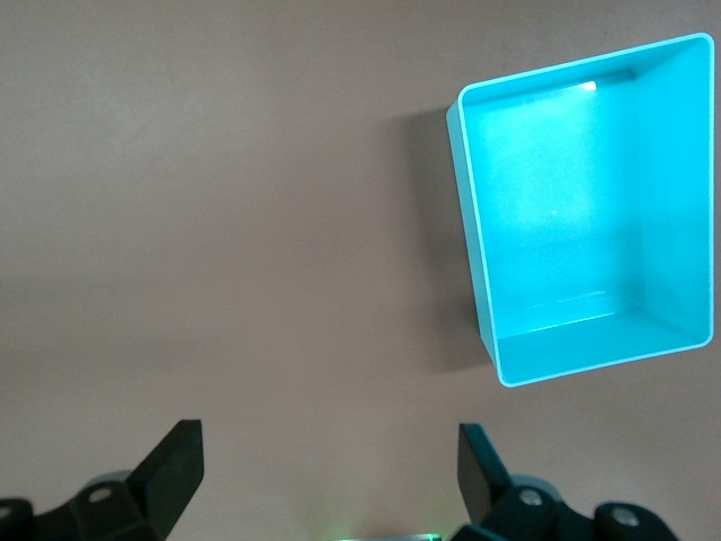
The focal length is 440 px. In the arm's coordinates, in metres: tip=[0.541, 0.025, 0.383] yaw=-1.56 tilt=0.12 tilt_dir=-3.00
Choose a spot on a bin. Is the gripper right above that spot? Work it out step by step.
Bin: at (474, 224)
Where the gripper would land: (346, 247)
Error right in the picture ≈ 0.134 m
Error up in the picture ≈ 0.038 m
Picture right, in the arm's axes = (cos(yaw), sin(yaw)) = (cos(-1.56), sin(-1.56)) = (0.011, -1.000)
Picture up, in the arm's axes = (-sin(yaw), cos(yaw)) = (1.000, 0.011)
Move = error right × picture right + error up × picture up = 0.134 × (0.011, -1.000) + 0.038 × (1.000, 0.011) = (0.039, -0.134) m
Target = tip + move = (0.541, 0.025) + (0.039, -0.134) = (0.580, -0.109) m
Distance to move = √(0.039² + (-0.134)²) = 0.140 m
Lined up (within 0.02 m)? 0.140 ≥ 0.02, so no
